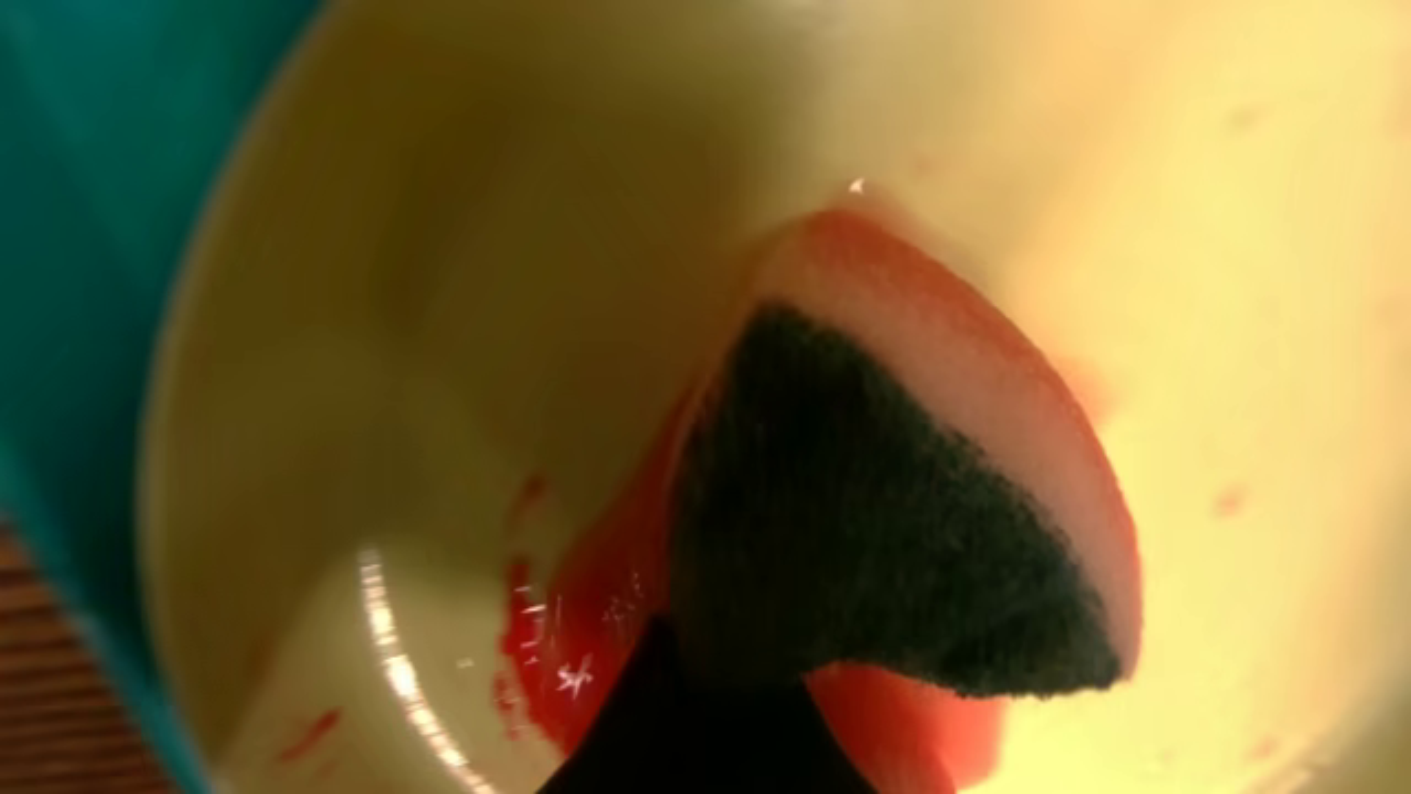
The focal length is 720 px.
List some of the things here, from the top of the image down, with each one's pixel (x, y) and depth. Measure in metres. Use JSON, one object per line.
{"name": "teal cloth", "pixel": [117, 117], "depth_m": 0.072}
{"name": "white bowl", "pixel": [457, 272], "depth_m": 0.080}

